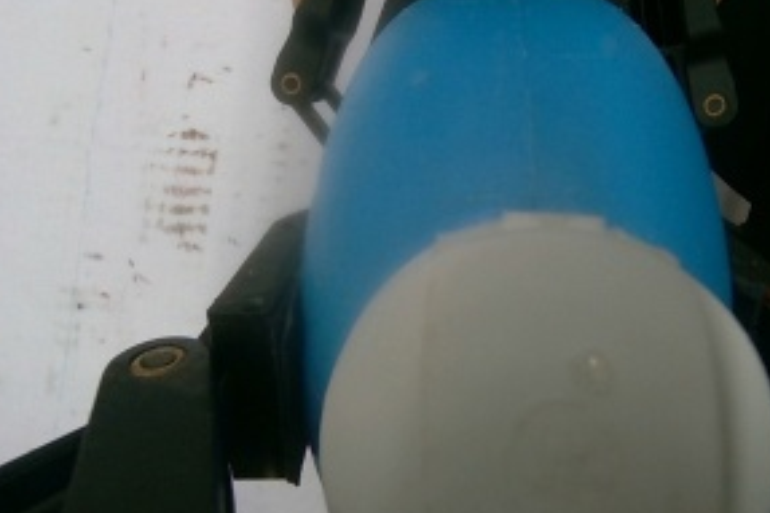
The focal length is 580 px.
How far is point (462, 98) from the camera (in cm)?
7.3
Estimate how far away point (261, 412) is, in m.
0.075
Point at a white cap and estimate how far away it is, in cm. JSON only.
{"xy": [548, 398], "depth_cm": 5.4}
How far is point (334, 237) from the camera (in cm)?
7.6
